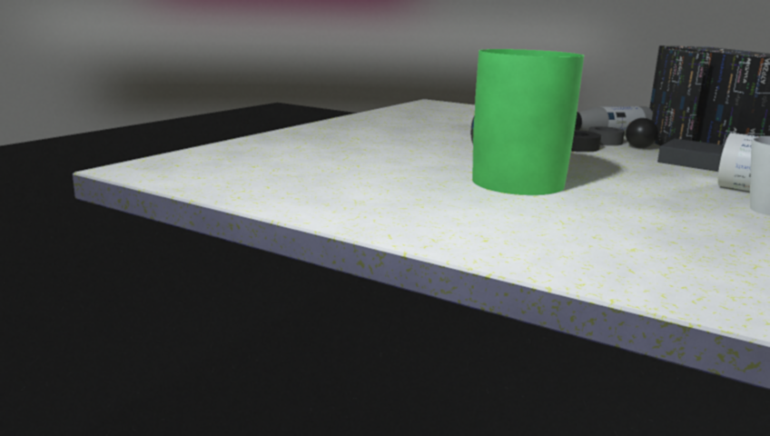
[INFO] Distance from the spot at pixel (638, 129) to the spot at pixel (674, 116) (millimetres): 55 mm
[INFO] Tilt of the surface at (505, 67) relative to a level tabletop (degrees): 90 degrees
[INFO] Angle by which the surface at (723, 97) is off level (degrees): 90 degrees
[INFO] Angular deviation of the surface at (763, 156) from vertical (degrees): 8 degrees
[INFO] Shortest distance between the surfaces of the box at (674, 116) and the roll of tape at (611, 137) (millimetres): 50 mm
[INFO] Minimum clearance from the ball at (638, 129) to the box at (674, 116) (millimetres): 18 mm
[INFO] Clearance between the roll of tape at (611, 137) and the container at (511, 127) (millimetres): 234 mm
